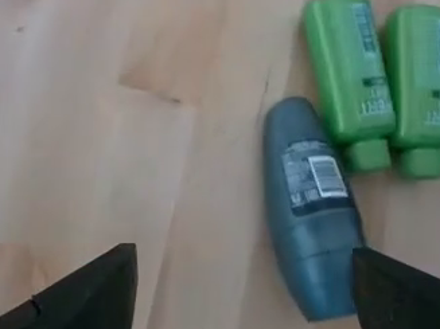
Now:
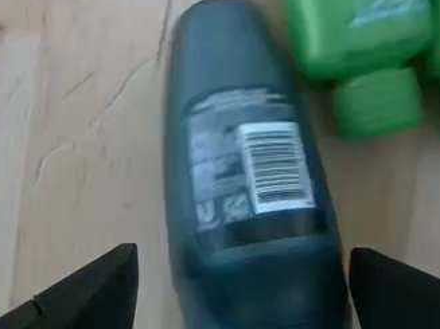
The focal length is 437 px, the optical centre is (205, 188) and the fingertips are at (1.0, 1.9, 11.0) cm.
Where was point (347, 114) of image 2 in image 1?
[355, 160]
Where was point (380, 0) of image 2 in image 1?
[372, 106]
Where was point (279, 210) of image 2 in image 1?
[332, 196]
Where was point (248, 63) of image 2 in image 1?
[309, 129]
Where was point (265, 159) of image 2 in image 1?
[323, 173]
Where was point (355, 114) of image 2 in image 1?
[359, 160]
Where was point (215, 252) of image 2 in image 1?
[302, 216]
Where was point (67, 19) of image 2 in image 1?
[211, 101]
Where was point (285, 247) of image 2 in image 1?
[336, 212]
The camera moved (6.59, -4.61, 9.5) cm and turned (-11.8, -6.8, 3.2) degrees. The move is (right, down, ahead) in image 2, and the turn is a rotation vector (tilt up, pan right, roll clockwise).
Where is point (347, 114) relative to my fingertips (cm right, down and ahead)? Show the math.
In image 1: (355, 160)
Lens distortion: small
With the camera's turn undone = (355, 160) rotated by (11.8, 6.8, -3.2) degrees = (418, 52)
Parallax in x = 418 − 347 = 71 px
Pixels from centre = 418 − 205 = 213 px
Depth = (focal length × move right − pixels from centre × move ahead) ÷ parallax = (437 × 6.59 − 213 × 9.5) ÷ 71 = (2879.83 − 2023.5) ÷ 71 = 856.33 ÷ 71 = 12.1 cm
Right of the camera = (x − centre x) × depth ÷ focal length = (347 − 205) × 12.1 ÷ 437 = 3.9 cm
Down from the camera = (y − centre y) × depth ÷ focal length = (114 − 188) × 12.1 ÷ 437 = -2.0 cm
From the fingertips = (right, down, depth) − fingertips = (3.9, -2.0, 12.1) − (1.0, 1.9, 11.0) = (2.9, -3.9, 1.1) cm
Would closing now pinch that exact spot? no
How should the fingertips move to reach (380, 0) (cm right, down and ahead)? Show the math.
In image 1: (372, 106)
Lens distortion: small
With the camera's turn undone = (372, 106) rotated by (11.8, 6.8, -3.2) degrees = (440, -13)
Parallax in x = 440 − 380 = 60 px
Pixels from centre = 440 − 205 = 235 px
Depth = (focal length × move right − pixels from centre × move ahead) ÷ parallax = (437 × 6.59 − 235 × 9.5) ÷ 60 = (2879.83 − 2232.5) ÷ 60 = 647.33 ÷ 60 = 10.8 cm
Right of the camera = (x − centre x) × depth ÷ focal length = (380 − 205) × 10.8 ÷ 437 = 4.3 cm
Down from the camera = (y − centre y) × depth ÷ focal length = (0 − 188) × 10.8 ÷ 437 = -4.6 cm
From the fingertips = (right, down, depth) − fingertips = (4.3, -4.6, 10.8) − (1.0, 1.9, 11.0) = (3.3, -6.5, -0.2) cm
Would closing now pinch that exact spot? no
